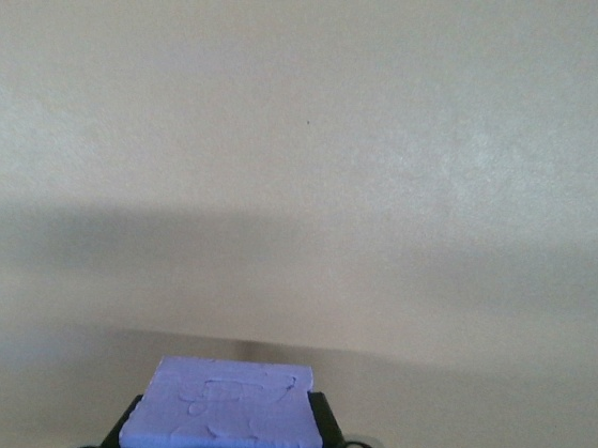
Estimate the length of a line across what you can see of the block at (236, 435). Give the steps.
Actual span ≈ 5.8 cm
Endpoints: (120, 435), (318, 435)
Apparent span = 318 - 120 = 198 px
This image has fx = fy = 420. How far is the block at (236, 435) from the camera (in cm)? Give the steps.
Depth = focal length · actual span / apparent span = 420 · 5.8 / 198 = 12.3 cm
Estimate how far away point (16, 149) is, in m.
0.21
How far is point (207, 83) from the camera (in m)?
0.20
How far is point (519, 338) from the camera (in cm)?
20.6
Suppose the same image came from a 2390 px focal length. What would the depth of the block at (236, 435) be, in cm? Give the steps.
Depth = focal length · actual span / apparent span = 2390 · 5.8 / 198 = 70.0 cm
